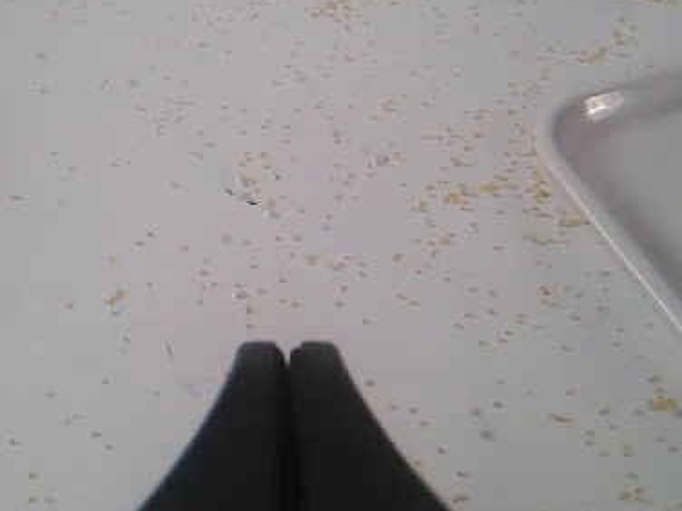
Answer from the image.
Input: Can you tell if the white tray near (644, 154) is to the left of your hand?
Options: No | Yes
Output: No
Input: After a forward step of 10 inches, would the gripper's fingertips sit short of the white tray near (644, 154)?
Options: Yes | No
Output: No
